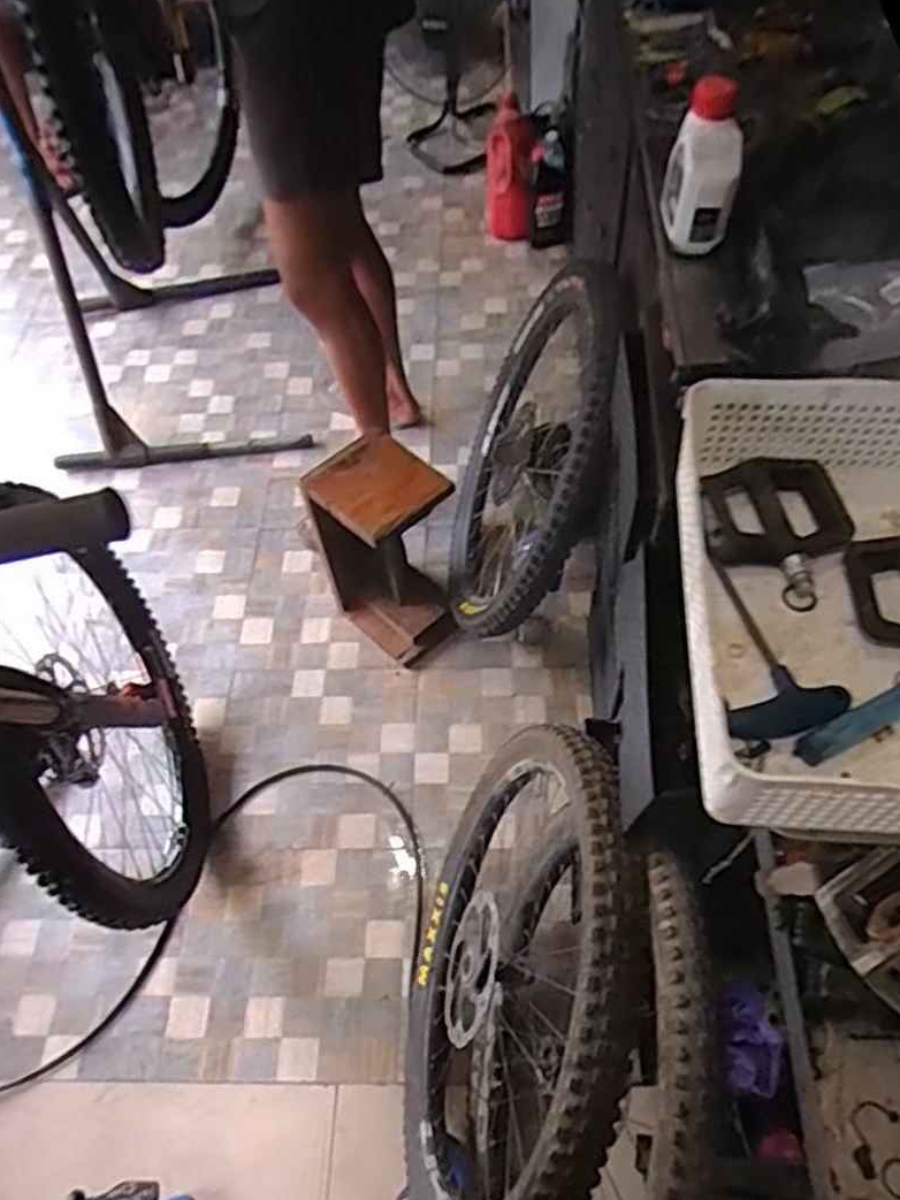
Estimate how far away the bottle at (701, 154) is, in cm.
86.9
